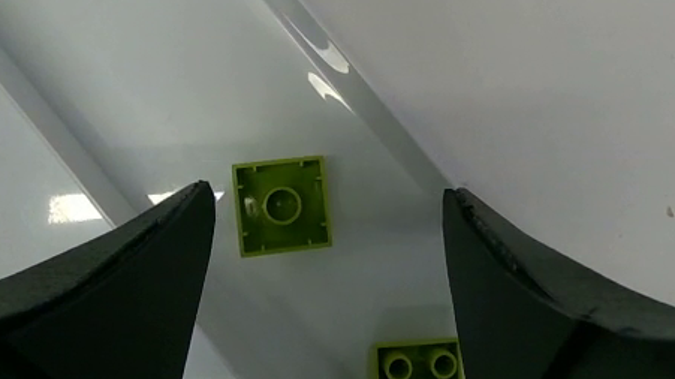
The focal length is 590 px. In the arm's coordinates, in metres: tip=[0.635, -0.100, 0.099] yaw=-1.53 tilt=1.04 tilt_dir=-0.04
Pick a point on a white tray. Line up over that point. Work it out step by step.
White tray: at (142, 18)
Going straight down, the gripper lands at: (311, 202)
Error right in the picture: about -0.065 m
Error up in the picture: about 0.069 m
Picture right, in the arm's axes = (cos(yaw), sin(yaw)) = (cos(-1.53), sin(-1.53)) = (0.041, -0.999)
Picture up, in the arm's axes = (-sin(yaw), cos(yaw)) = (0.999, 0.041)
Move = error right * picture right + error up * picture up = -0.065 * (0.041, -0.999) + 0.069 * (0.999, 0.041) = (0.066, 0.068) m
New position = tip + move = (0.635, -0.100) + (0.066, 0.068) = (0.701, -0.032) m
Distance to move = sqrt(0.066^2 + 0.068^2) = 0.095 m
Lined up already (within 0.02 m)? 0.095 >= 0.02, so no
